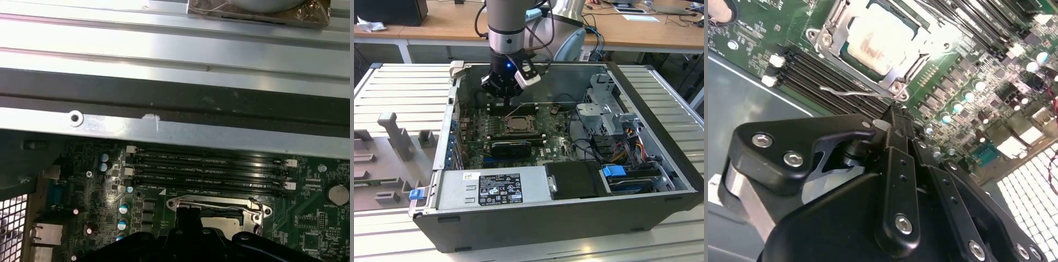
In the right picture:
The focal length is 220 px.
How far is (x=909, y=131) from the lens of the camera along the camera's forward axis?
5.37 inches

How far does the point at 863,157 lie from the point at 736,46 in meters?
0.16

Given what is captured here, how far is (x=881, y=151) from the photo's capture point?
10.8 cm

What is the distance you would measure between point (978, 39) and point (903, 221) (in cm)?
16.0

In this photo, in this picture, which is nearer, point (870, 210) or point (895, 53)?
point (870, 210)

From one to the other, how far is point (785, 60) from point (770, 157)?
13.3 centimetres

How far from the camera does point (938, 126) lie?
0.714ft

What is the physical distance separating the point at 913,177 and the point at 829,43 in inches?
5.29

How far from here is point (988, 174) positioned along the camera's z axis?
218 mm

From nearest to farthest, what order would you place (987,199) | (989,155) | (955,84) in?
(987,199) → (955,84) → (989,155)

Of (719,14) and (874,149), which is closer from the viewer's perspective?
(874,149)

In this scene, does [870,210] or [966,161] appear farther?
[966,161]

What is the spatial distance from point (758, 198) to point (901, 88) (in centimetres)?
14.8

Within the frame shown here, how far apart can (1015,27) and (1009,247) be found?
15.6cm

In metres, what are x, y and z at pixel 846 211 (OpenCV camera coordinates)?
(-0.011, 0.025, 0.066)

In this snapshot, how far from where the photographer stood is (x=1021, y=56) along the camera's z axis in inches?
6.92

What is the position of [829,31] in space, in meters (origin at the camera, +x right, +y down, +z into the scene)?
(-0.041, -0.077, 0.167)

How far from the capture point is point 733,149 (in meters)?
0.07

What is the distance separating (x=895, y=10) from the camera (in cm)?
15.9

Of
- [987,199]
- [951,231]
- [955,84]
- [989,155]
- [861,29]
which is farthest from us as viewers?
[989,155]

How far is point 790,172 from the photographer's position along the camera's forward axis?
0.215ft

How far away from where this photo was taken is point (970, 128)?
21.7 centimetres

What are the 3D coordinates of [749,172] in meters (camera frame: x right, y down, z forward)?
(-0.041, 0.013, 0.067)
